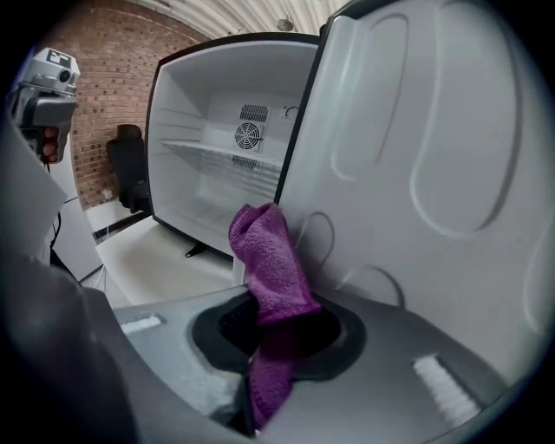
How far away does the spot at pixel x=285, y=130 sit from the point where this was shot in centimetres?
30.9
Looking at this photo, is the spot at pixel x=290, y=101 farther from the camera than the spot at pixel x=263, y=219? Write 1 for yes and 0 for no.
1
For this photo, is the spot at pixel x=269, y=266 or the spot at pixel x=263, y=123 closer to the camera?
spot at pixel x=269, y=266
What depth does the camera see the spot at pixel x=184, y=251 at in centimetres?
28.9
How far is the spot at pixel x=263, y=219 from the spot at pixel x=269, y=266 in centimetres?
3.9
